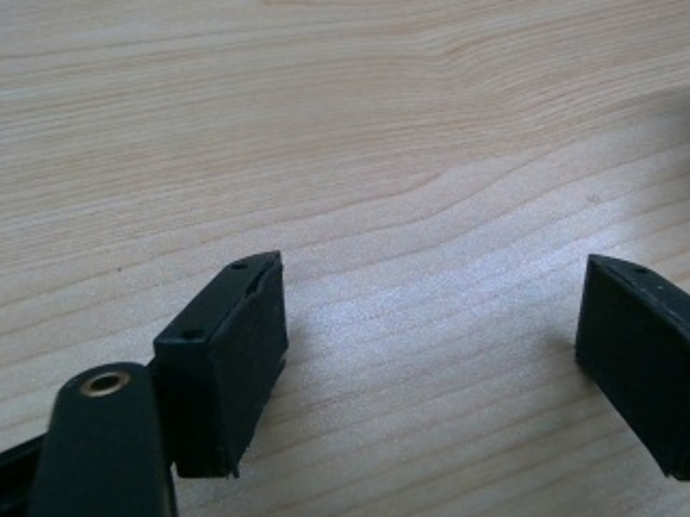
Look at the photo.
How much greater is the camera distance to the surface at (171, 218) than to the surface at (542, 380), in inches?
About 1.2 inches.
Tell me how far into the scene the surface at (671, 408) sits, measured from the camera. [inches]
About 2.3 inches.
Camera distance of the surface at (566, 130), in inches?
About 5.4 inches.
